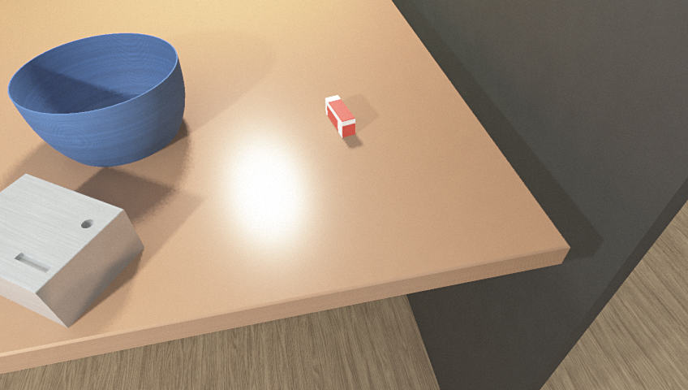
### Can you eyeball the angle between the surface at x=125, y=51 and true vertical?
4 degrees

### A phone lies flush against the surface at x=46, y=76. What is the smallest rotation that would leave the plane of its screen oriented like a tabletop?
85 degrees

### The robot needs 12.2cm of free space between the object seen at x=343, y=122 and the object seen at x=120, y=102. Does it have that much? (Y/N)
Y

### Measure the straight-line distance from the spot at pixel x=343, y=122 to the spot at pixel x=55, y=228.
31.0cm

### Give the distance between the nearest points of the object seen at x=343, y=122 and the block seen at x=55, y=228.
25.3cm

